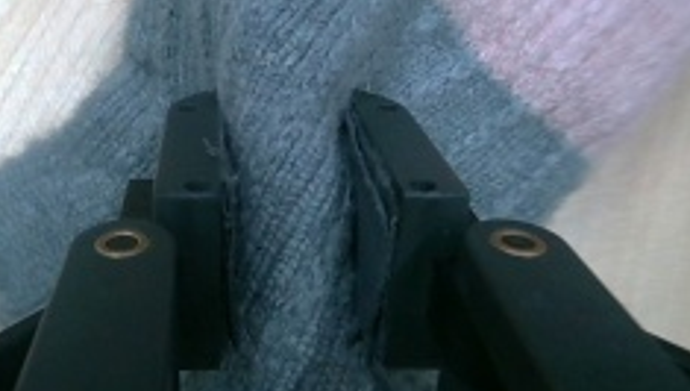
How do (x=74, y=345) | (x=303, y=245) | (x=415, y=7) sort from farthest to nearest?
(x=415, y=7) → (x=303, y=245) → (x=74, y=345)

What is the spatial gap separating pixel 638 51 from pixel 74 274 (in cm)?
10.9

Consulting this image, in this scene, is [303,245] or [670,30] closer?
[303,245]

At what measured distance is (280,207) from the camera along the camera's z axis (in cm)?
9.3

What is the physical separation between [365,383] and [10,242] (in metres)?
0.062

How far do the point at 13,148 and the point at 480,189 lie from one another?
0.297ft

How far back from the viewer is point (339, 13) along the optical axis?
100 mm

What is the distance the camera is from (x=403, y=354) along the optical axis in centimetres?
8.9

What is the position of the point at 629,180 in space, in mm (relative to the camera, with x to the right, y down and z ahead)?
(57, -3, 141)

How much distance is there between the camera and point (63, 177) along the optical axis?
0.109m

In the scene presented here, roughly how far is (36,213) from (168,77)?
3.5 centimetres

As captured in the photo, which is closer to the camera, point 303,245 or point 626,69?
point 303,245

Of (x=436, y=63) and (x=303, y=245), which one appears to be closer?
(x=303, y=245)

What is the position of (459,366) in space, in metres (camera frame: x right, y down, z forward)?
(0.013, 0.020, 0.080)

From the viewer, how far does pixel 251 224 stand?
94mm

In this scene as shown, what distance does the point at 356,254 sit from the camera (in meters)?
0.096

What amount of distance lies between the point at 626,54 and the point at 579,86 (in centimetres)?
1.1

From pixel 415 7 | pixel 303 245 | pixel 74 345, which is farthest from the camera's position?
pixel 415 7

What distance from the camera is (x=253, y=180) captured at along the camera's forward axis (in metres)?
0.094

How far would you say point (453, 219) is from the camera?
8.2 cm

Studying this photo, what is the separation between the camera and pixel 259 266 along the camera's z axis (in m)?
0.093

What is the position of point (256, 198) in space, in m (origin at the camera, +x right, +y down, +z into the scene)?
(-0.013, 0.000, 0.094)

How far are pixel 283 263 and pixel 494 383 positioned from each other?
33 millimetres
